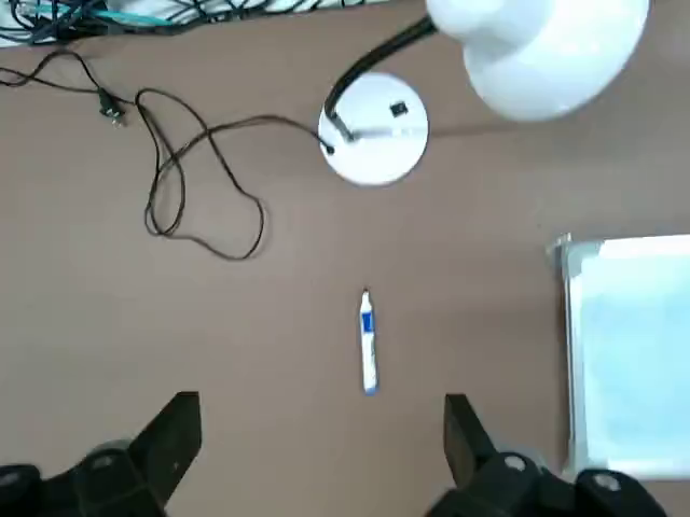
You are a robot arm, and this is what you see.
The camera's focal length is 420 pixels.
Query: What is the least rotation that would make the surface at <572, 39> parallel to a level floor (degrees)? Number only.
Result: 39
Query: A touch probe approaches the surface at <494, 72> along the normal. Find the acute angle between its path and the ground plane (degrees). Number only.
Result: 18
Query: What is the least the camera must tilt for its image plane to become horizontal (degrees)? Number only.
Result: 5
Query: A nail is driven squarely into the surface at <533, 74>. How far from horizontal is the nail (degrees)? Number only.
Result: 29
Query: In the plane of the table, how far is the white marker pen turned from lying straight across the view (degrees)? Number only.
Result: 86
